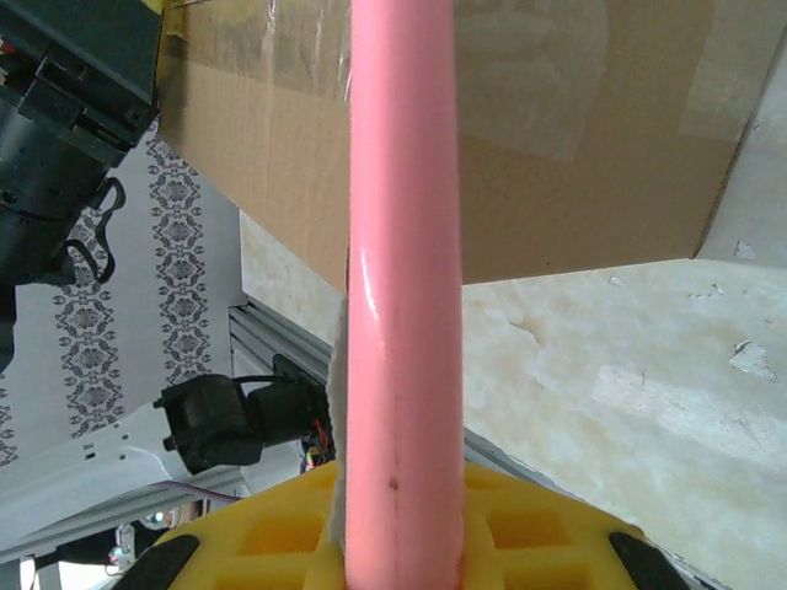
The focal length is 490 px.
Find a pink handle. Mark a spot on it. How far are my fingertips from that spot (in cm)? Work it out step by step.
Where the fingertips would meet: at (397, 482), depth ≈ 9.3 cm
Pink handle: at (406, 488), depth ≈ 5.2 cm
Forward = object depth − fingertip depth = 5.2 − 9.3 = -4.1 cm
Right of the fingertips ≈ 0.1 cm
Down from the fingertips ≈ -1.5 cm
Distance = √(forward² + right² + down²) = √((-4.1)² + 0.1² + (-1.5)²) = 4.4 cm
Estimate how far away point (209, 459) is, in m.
0.446
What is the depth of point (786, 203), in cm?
17.4
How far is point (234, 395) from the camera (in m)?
0.477
